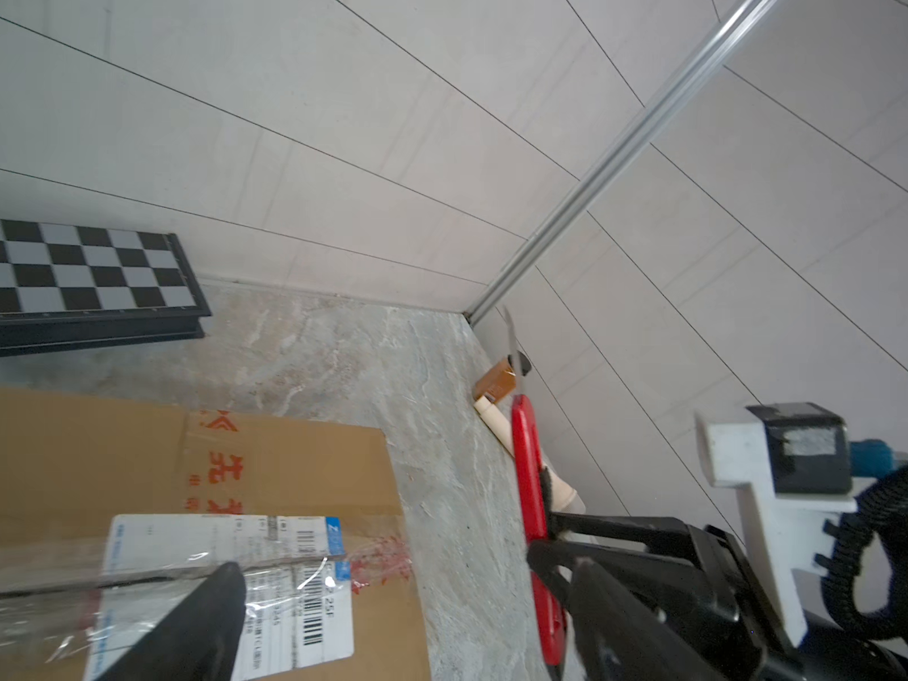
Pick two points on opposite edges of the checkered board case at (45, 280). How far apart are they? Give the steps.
True span: about 12.6 cm
Edges: (45, 223), (45, 350)
Apparent span = 350 - 223 = 127 px
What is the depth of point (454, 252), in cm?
72.2
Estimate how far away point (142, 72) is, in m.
0.342
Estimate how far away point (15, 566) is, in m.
0.163
